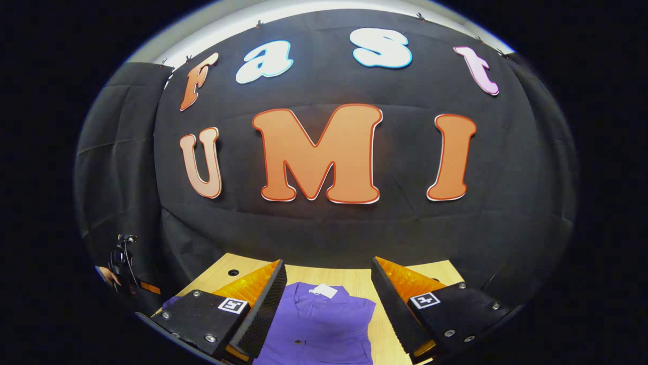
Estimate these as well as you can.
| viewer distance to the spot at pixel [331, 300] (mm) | 453 |
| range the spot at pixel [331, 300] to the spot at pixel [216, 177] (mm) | 639 |
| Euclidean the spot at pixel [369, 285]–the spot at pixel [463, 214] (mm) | 467 |
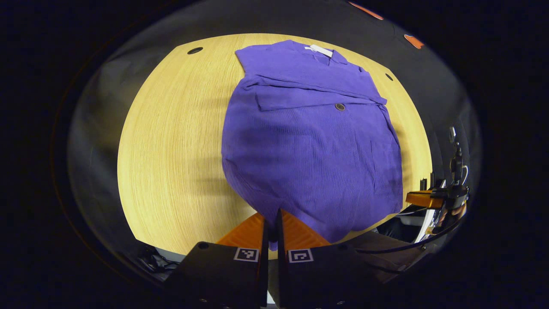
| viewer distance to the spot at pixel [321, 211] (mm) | 216 |
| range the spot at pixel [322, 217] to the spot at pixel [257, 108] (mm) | 261 |
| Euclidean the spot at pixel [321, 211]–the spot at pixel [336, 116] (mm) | 225 |
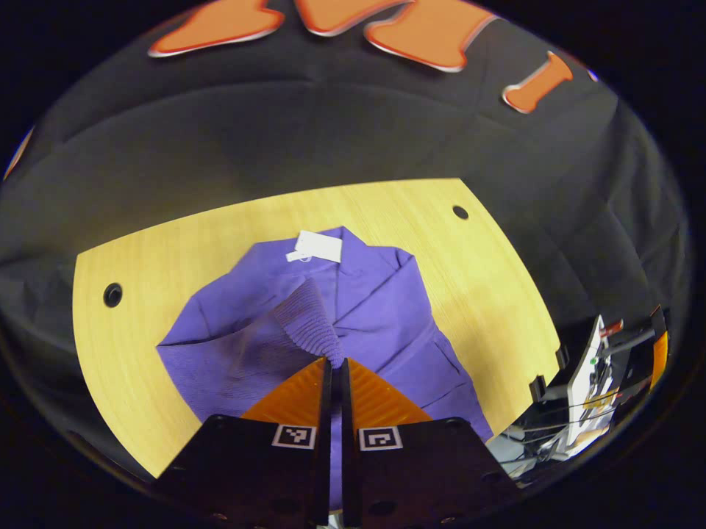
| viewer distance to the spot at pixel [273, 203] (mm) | 507 |
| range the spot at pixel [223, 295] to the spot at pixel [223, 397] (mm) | 205 |
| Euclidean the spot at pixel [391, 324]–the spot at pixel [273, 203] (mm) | 394 |
